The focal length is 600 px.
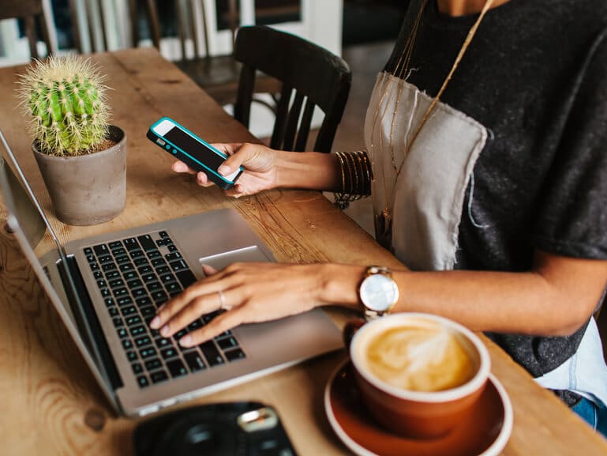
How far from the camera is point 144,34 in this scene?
317 cm

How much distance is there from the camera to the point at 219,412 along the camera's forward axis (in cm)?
55

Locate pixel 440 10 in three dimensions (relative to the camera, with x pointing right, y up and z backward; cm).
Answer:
(21, 33, -92)

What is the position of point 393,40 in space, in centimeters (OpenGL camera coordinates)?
(75, 156, -504)

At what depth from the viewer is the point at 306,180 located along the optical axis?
3.51 feet

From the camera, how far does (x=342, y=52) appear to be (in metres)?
4.80

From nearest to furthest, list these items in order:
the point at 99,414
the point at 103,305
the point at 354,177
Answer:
the point at 99,414
the point at 103,305
the point at 354,177

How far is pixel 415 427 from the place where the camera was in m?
0.52

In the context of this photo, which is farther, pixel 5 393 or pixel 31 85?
pixel 31 85

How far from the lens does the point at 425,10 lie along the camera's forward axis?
98 cm

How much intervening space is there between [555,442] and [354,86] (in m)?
3.66

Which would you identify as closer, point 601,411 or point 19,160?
point 601,411

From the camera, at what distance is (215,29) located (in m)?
3.17

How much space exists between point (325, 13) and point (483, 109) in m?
2.79

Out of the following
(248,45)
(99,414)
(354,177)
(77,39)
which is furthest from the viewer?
(77,39)

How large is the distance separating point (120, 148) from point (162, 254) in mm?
188

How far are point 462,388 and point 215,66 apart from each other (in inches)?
90.7

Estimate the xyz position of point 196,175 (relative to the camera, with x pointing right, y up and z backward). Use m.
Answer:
(-0.20, 0.10, -1.11)

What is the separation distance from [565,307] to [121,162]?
2.14 feet

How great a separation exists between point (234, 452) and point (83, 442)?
17cm

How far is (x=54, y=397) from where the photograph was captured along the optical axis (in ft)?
2.07

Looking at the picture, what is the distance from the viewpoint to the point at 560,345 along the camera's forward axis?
889mm

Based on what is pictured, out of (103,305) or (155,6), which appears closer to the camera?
(103,305)
